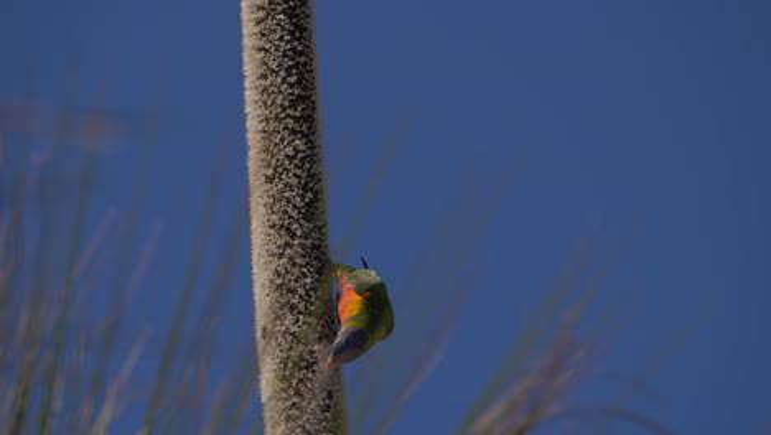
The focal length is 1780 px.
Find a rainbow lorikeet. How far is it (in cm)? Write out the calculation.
Pixel: (359, 313)
Edge pixels: (351, 360), (364, 261)
Apparent size = √((364 − 351)² + (360 − 261)²) = 100 px
Real size ≈ 12.5 cm
Distance from the camera = focal length × real size ÷ apparent size = 1780 × 12.5 ÷ 100 = 222.5 cm
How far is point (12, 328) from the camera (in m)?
2.008
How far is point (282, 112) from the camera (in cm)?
228.7
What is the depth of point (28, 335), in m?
1.979
